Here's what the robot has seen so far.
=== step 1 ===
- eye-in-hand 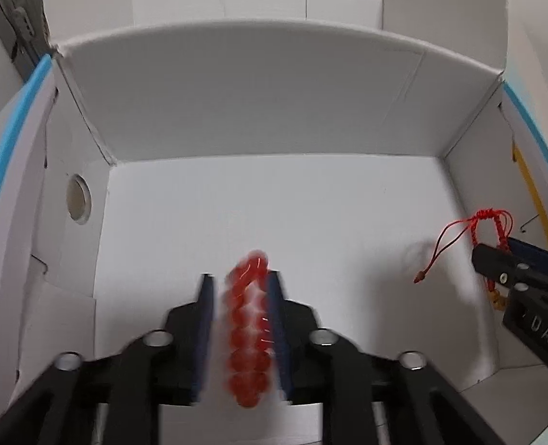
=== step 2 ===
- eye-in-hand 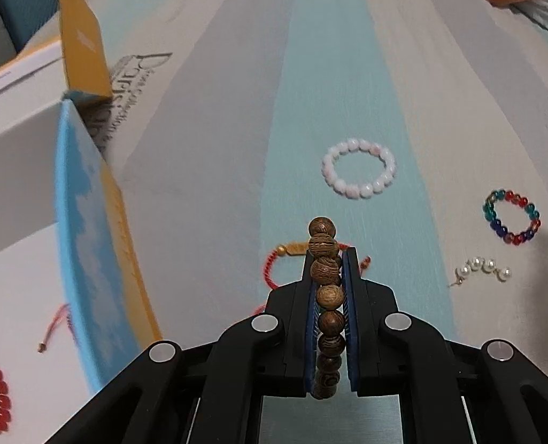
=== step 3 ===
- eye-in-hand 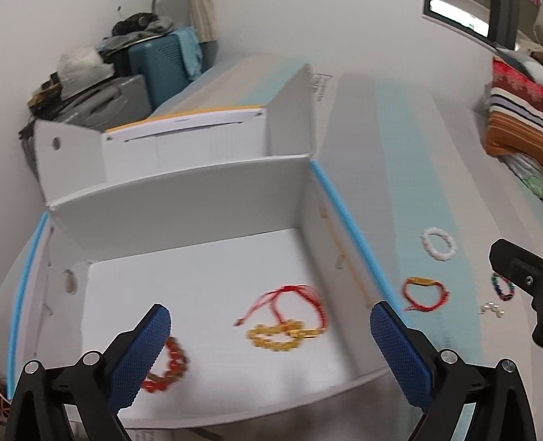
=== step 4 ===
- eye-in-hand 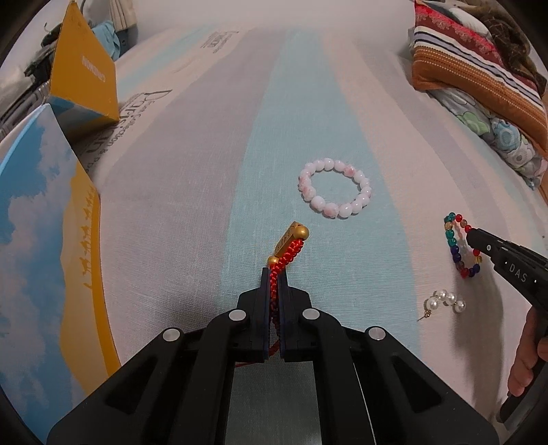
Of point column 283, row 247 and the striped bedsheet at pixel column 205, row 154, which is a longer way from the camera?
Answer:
The striped bedsheet at pixel column 205, row 154
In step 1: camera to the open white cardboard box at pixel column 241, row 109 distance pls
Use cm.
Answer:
19.3 centimetres
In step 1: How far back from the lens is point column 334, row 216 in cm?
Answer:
22.6 centimetres
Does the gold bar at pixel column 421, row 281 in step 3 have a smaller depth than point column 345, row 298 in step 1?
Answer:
No
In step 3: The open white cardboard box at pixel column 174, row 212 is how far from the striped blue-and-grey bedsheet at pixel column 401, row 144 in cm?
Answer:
59.6 centimetres
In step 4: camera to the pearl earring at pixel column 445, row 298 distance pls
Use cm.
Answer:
12.5 centimetres
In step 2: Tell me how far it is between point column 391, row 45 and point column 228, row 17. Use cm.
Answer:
29.4 centimetres
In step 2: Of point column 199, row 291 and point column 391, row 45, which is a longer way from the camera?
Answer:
Point column 391, row 45
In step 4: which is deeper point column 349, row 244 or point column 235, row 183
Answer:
Point column 235, row 183
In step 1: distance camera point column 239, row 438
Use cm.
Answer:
15.2 centimetres
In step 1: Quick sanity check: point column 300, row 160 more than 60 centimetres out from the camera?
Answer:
No
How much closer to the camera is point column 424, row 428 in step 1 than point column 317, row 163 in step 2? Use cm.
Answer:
26.1 centimetres
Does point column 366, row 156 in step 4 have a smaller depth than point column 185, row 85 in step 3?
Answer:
Yes
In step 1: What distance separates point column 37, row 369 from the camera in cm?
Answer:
9.5 centimetres
